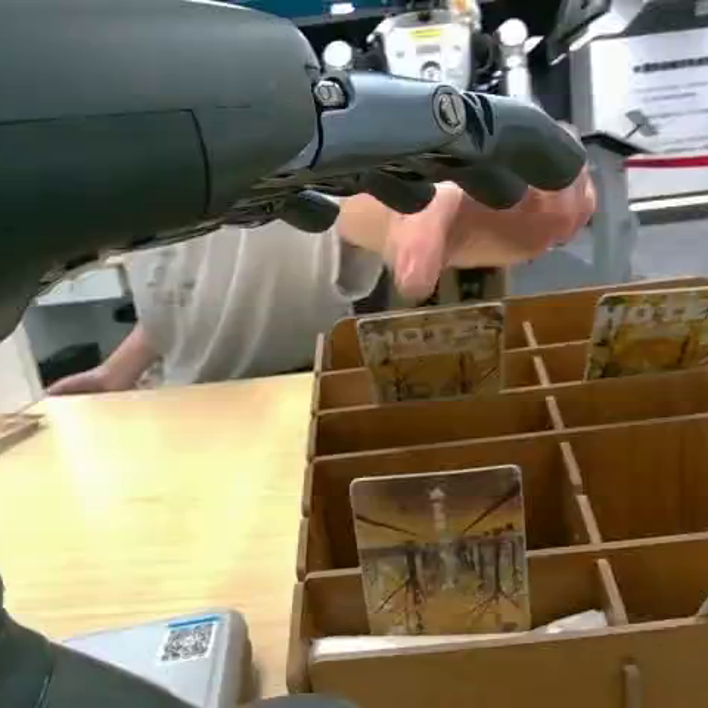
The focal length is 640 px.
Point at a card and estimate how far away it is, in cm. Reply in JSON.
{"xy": [441, 522], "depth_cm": 18.2}
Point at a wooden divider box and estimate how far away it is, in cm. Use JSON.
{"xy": [692, 468], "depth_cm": 22.7}
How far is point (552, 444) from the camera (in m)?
0.224
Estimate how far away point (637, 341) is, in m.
0.229
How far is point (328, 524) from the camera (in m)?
0.234
